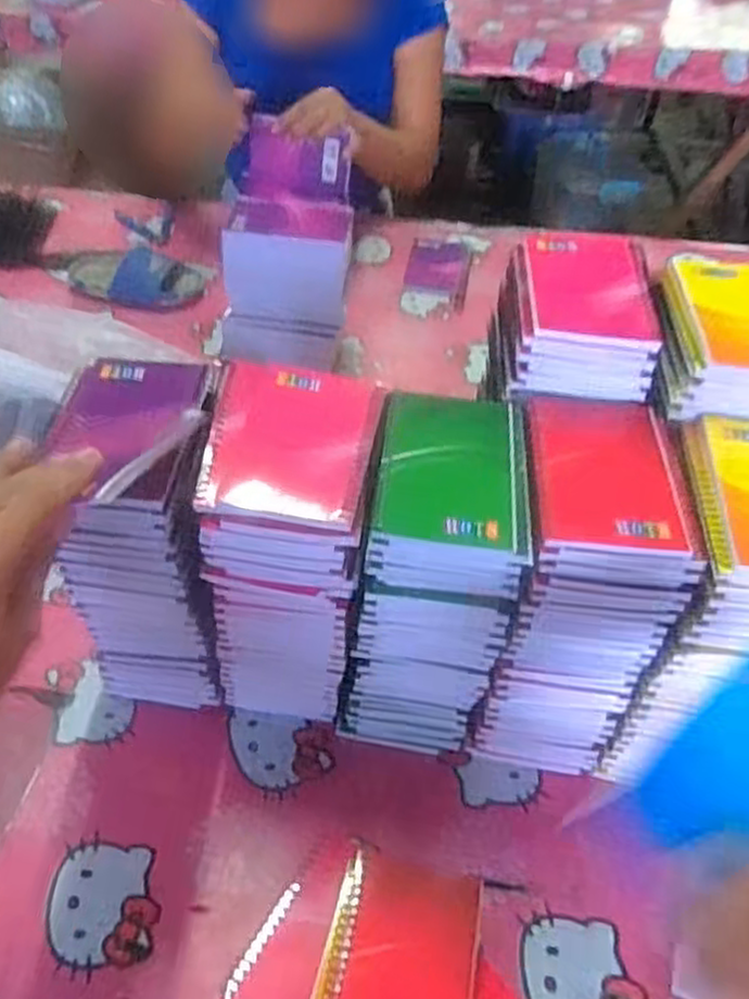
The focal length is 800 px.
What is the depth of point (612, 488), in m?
0.487
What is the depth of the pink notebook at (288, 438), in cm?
50.0
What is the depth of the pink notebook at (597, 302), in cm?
56.8
